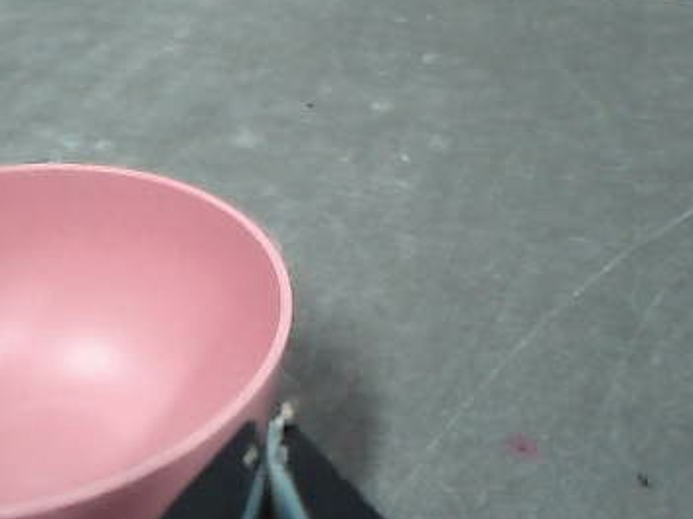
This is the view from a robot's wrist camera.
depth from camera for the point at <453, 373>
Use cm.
About 32.2 cm
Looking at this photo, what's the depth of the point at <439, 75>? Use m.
About 0.550 m
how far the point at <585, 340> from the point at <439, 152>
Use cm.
About 15.3 cm
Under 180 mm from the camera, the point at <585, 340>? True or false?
False
